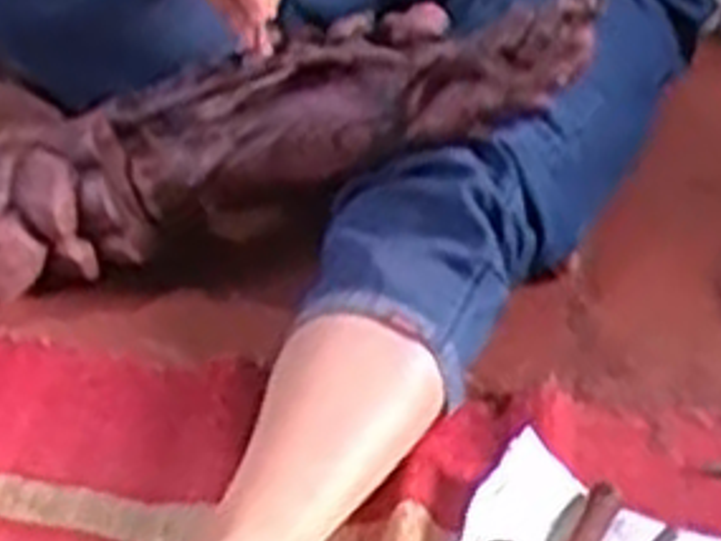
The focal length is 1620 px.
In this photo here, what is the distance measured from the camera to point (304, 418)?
0.893 metres

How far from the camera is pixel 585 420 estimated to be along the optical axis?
3.271 feet

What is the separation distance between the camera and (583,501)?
0.913m

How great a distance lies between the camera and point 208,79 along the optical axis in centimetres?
103.0

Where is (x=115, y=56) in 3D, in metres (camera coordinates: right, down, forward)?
(-0.172, -0.149, 1.140)

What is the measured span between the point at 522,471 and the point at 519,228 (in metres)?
0.173

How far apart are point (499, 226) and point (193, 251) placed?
8.84 inches

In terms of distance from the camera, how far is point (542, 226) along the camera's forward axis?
3.392ft

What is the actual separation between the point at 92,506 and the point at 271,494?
12.1cm

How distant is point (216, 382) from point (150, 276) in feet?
0.469

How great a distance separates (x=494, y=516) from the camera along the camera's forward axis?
2.920 feet

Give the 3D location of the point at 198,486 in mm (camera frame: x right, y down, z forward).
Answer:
(-92, 123, 910)

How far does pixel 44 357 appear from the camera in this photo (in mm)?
1036

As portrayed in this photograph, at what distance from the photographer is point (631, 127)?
3.748ft

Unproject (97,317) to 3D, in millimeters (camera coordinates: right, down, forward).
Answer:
(-175, 31, 1072)

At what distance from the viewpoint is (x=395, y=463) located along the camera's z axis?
36.15 inches

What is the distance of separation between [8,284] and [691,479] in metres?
0.447
